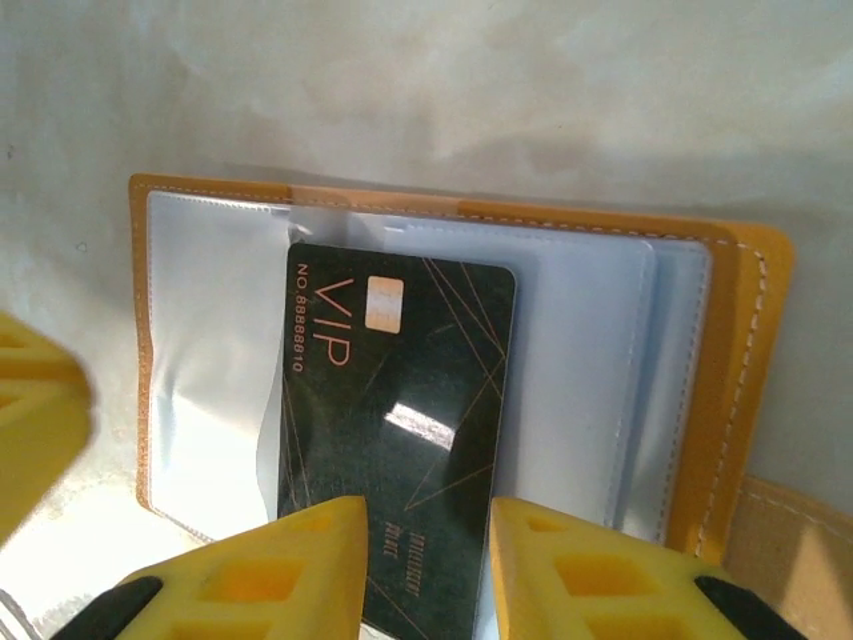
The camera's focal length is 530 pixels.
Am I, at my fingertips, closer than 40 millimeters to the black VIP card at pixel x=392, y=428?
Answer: yes
